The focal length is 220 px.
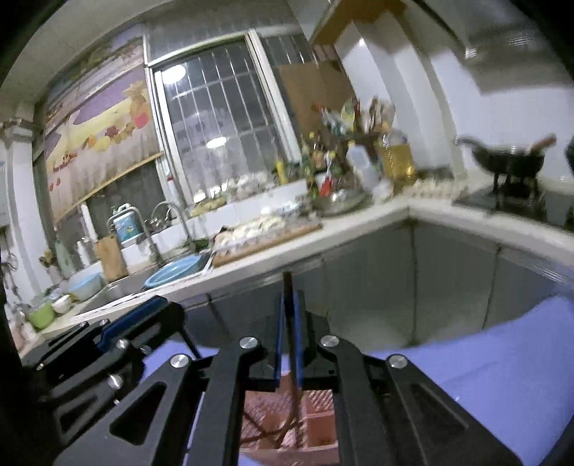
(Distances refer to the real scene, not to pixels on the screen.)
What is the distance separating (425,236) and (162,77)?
175.1 cm

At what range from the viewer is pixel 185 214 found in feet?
3.553

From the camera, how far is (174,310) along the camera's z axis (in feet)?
0.390

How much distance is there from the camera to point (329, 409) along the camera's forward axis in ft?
0.642

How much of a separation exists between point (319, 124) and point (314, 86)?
0.967ft

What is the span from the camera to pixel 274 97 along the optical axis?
107.7cm

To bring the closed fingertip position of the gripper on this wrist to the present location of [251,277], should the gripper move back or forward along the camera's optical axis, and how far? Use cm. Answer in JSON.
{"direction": "forward", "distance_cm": 53.1}

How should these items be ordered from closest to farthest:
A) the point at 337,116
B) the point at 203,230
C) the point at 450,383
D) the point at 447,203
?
the point at 450,383
the point at 447,203
the point at 337,116
the point at 203,230

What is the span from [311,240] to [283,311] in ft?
1.910

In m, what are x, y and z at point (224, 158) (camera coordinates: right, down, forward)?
(-0.405, -0.536, 1.250)

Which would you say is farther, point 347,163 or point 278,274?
point 347,163

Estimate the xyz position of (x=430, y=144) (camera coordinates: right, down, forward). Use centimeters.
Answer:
(73.2, -52.4, 88.5)

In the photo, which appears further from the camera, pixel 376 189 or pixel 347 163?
pixel 347 163

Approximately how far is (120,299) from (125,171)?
2.560ft

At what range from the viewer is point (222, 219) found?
43.77 inches

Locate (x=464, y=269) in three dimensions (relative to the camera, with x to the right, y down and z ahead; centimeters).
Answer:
(53.3, 7.4, 51.4)

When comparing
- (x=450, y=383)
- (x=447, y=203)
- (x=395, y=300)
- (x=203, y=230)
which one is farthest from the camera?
(x=203, y=230)

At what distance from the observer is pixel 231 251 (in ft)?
2.441

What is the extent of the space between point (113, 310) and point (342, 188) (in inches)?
44.39

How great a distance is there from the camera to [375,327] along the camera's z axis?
2.673 feet

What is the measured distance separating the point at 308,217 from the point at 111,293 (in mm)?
1020

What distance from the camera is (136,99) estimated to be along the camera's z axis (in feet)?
2.909

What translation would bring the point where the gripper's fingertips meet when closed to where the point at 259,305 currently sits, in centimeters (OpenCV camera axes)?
(-9.8, 15.6, 55.2)

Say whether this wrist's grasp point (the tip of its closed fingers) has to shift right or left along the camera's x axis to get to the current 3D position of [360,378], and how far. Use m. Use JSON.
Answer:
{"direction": "right", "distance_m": 0.023}

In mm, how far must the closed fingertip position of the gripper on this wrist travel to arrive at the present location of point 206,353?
448

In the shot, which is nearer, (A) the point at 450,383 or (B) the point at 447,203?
(A) the point at 450,383

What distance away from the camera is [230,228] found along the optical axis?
100.1cm
